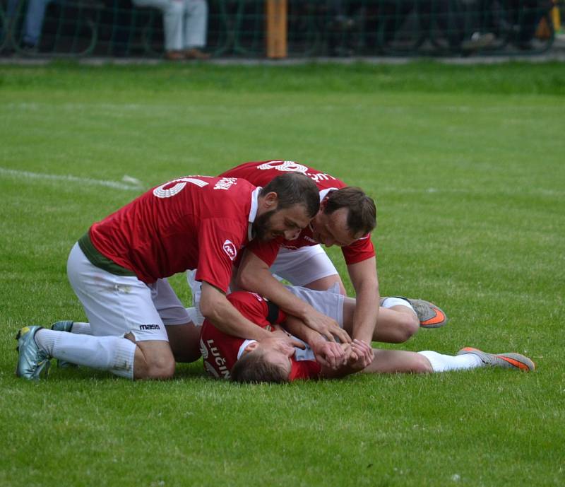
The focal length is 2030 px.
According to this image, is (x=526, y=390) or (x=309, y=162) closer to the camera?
(x=526, y=390)

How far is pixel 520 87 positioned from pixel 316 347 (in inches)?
1406

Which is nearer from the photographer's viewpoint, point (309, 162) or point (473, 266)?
point (473, 266)

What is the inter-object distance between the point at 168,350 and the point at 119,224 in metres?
0.75

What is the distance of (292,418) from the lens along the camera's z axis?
9562 mm

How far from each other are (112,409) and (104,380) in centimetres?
115

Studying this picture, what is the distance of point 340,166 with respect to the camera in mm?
27172

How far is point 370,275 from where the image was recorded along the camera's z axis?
11828 millimetres

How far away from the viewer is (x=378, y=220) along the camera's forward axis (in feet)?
68.5

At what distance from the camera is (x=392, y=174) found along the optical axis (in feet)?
87.1

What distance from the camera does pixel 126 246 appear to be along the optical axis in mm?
11242

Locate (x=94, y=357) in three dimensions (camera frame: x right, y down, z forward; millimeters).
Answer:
(-1005, 609, 10859)

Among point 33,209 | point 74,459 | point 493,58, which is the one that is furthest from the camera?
point 493,58

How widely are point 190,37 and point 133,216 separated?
138 feet

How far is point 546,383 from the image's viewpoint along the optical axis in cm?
1106

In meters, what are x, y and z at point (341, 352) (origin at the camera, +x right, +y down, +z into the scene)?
(0.31, 0.58, 10.76)

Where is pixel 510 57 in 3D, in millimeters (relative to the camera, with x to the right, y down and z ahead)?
(6158, -5022, 54781)

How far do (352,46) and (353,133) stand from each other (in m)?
21.6

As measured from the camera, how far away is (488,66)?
2035 inches

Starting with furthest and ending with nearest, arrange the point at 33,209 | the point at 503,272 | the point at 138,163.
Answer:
the point at 138,163, the point at 33,209, the point at 503,272

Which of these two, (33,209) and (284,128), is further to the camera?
(284,128)

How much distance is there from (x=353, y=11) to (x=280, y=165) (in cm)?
4214

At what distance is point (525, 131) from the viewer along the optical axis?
35.3m
